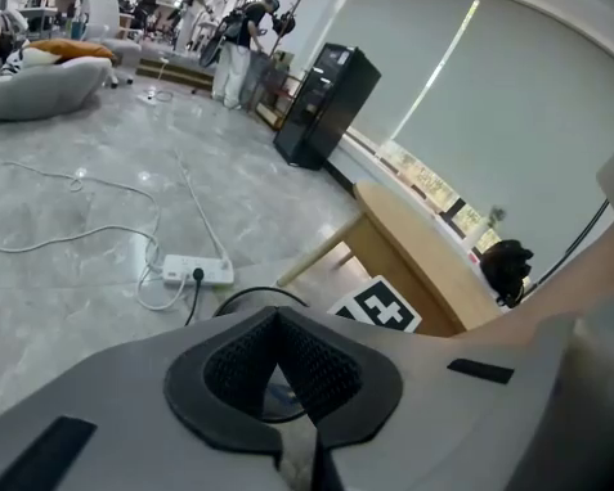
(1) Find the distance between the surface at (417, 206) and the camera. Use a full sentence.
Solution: Along the camera's viewing axis, the surface at (417, 206) is 1.41 m out.
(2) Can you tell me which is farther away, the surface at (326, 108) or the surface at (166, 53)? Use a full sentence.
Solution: Ranking the surface at (326, 108) and the surface at (166, 53) by depth, the farther comes out as the surface at (166, 53).
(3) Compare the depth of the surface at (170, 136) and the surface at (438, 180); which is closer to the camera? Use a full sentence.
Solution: Of the surface at (170, 136) and the surface at (438, 180), nearest the camera position is the surface at (170, 136).
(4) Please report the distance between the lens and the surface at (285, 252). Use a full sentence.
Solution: From the lens, the surface at (285, 252) is about 0.85 m away.
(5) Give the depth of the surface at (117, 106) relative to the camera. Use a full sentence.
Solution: The estimated depth of the surface at (117, 106) from the camera is 0.75 m.
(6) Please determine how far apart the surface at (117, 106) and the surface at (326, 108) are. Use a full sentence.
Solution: The direct distance between the surface at (117, 106) and the surface at (326, 108) works out to 1.58 m.
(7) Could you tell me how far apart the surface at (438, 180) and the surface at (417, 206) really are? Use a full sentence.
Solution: The actual distance between the surface at (438, 180) and the surface at (417, 206) is close to 0.38 m.
